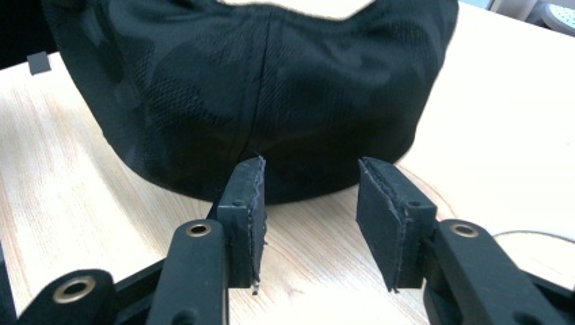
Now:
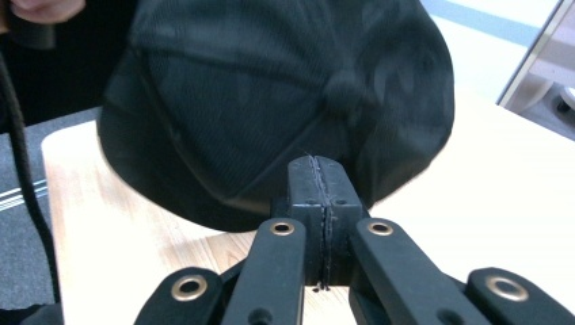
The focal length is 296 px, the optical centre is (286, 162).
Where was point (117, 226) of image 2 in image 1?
[58, 157]
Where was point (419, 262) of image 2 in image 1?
on the gripper
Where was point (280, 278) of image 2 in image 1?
on the gripper
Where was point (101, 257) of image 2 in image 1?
[41, 188]
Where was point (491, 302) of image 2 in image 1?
on the gripper
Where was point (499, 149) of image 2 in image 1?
[474, 44]
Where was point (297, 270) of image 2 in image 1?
on the gripper
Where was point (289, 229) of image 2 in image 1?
on the gripper
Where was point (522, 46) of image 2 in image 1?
out of view
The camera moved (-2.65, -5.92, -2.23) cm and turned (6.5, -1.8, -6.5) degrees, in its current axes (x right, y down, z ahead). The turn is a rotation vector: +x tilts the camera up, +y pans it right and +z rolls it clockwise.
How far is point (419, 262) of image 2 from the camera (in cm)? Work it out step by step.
In image 1: it moves with the camera, so can't triangulate
Depth ≈ 5.9 cm
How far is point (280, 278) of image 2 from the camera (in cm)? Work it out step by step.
In image 1: it moves with the camera, so can't triangulate
Depth ≈ 5.6 cm
